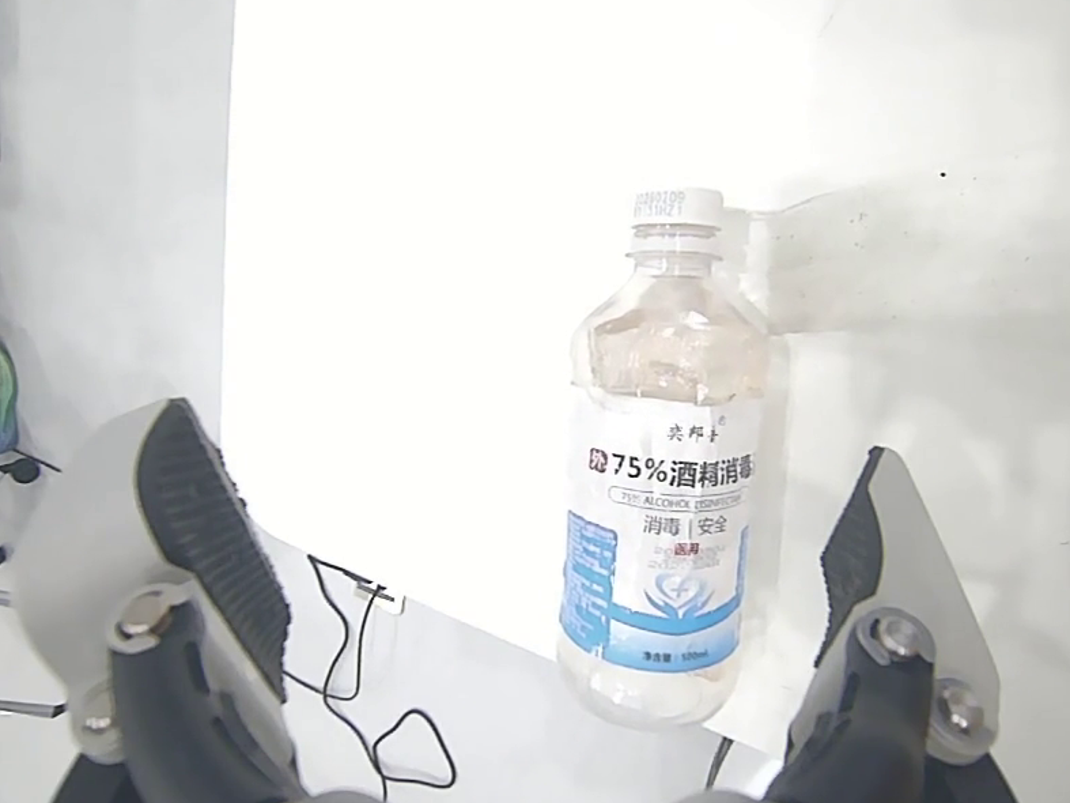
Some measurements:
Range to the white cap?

7.6in

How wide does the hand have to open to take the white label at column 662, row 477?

2.4in

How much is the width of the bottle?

2.4in

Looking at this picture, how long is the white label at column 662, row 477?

3.5in

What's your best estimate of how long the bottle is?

6.8in

